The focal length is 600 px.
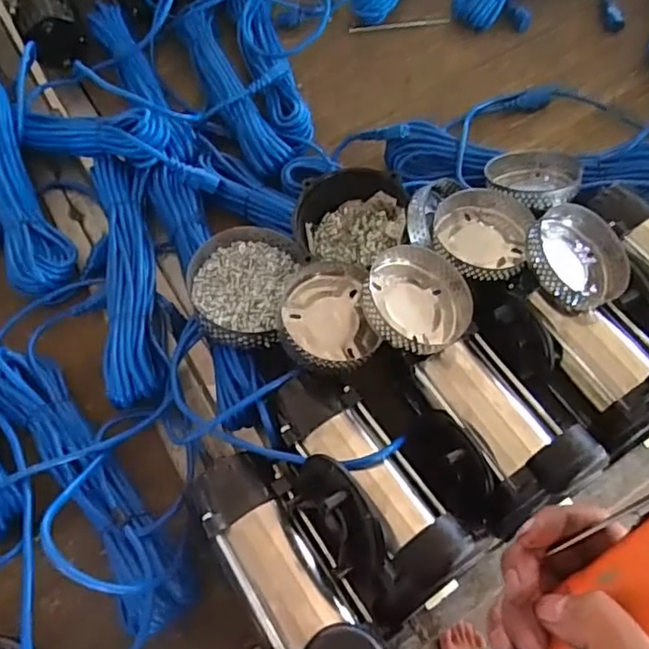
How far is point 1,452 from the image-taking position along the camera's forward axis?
635mm

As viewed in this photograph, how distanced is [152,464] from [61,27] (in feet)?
2.230

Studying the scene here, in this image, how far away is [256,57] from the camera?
871mm

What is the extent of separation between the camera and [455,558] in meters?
0.446

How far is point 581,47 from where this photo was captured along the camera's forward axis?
34.69 inches

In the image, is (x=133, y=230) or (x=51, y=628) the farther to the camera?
(x=133, y=230)

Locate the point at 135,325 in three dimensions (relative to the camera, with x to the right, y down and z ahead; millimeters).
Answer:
(-212, 1, 679)

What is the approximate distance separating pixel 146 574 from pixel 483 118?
714 millimetres

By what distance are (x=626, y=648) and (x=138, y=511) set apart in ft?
1.617

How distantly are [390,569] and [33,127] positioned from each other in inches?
28.48

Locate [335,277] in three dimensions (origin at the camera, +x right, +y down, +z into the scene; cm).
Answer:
(1.2, -4.9, 63.0)

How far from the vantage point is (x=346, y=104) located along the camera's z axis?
87.6 cm

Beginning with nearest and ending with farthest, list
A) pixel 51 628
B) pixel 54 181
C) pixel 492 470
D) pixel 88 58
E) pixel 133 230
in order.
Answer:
pixel 492 470 → pixel 51 628 → pixel 133 230 → pixel 54 181 → pixel 88 58

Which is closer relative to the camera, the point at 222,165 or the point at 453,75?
the point at 222,165

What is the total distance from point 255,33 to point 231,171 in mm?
267

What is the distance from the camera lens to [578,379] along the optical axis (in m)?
0.602

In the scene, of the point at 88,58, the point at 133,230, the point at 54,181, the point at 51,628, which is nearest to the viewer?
the point at 51,628

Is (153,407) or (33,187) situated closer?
(153,407)

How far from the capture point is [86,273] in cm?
76.3

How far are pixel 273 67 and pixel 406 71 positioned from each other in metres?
0.196

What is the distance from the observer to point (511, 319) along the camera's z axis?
0.620m

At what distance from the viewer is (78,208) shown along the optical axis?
0.825 meters

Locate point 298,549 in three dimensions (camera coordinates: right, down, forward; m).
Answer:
(-0.023, 0.199, 0.538)
